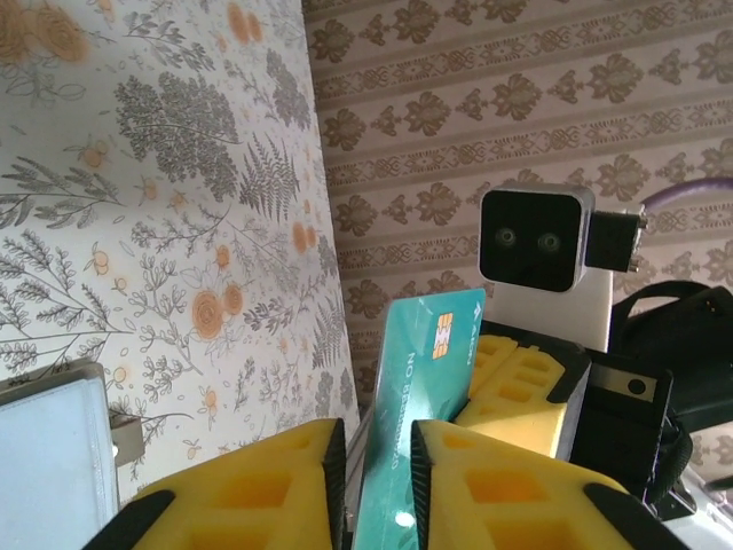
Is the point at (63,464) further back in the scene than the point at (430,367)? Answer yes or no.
Yes.
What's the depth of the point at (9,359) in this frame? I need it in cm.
20.5 cm.
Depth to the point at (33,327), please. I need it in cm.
21.7 cm.
